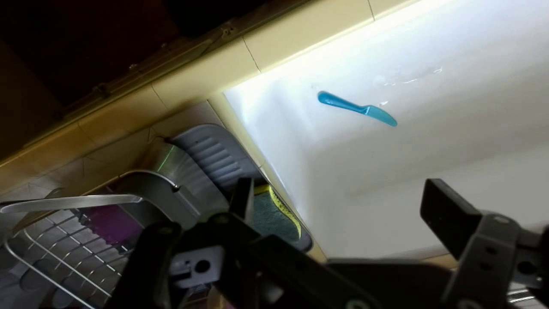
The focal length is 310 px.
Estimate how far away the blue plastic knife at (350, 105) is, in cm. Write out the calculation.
Physical span ≈ 17.1 cm
Opposite edges: (317, 94), (396, 120)
Span in pixels = √((396 − 317)² + (120 − 94)²) = 83 px
Depth = focal length × physical span / span in pixels = 310 × 17.1 / 83 = 63.9 cm
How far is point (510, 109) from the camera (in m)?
0.608
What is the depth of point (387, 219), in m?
0.718
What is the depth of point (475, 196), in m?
0.667
